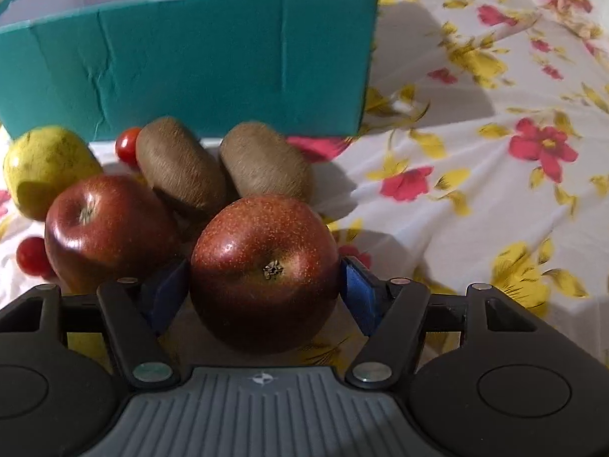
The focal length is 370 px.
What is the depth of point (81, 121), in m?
0.245
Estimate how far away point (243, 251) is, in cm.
11.9
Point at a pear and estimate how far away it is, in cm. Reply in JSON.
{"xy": [45, 161], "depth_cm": 18.6}
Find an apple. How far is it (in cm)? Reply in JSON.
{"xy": [264, 278], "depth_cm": 11.6}
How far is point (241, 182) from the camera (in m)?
0.205
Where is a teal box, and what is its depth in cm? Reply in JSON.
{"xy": [217, 25], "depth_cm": 19.1}
